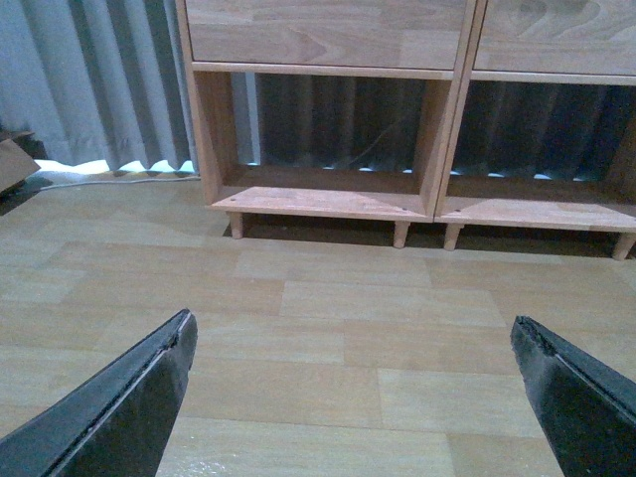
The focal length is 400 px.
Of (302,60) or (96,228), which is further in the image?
(96,228)

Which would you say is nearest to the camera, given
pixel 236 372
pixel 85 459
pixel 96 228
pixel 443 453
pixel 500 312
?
pixel 85 459

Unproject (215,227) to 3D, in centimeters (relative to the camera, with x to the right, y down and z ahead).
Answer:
(-31.0, -5.2, 120.2)

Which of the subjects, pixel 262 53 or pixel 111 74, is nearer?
pixel 262 53

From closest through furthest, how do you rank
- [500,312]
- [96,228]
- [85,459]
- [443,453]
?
[85,459], [443,453], [500,312], [96,228]

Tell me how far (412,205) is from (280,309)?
472 millimetres

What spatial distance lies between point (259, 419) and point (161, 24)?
1122 millimetres

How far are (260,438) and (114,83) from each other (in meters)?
1.152

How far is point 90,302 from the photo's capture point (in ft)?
2.979

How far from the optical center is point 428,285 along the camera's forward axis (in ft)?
3.227

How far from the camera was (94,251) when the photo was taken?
1076 mm

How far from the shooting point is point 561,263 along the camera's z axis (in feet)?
3.520

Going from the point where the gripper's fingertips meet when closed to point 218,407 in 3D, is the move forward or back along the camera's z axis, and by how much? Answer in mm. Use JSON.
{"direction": "forward", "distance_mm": 582}

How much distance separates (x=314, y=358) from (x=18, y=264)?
823 mm

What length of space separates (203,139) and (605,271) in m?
1.097

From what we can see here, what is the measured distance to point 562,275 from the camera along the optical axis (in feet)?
3.384

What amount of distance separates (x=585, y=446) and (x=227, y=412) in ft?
2.235

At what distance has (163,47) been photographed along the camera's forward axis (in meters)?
1.187

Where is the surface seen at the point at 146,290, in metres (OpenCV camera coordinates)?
(-0.410, 0.111, 0.947)

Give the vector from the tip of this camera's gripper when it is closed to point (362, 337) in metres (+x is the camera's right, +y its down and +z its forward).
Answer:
(0.085, 0.174, 0.731)

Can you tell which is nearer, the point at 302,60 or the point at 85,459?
the point at 85,459

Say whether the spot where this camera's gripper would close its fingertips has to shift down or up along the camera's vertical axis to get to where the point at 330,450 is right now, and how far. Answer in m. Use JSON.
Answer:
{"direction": "down", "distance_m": 0.305}

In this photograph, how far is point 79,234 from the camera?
1.148 meters

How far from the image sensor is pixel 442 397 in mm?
709

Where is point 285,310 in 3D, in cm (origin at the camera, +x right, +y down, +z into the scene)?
(-7.2, 15.0, 90.0)

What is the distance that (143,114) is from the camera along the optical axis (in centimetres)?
131.1

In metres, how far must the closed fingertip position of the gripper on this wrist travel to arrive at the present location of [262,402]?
0.656
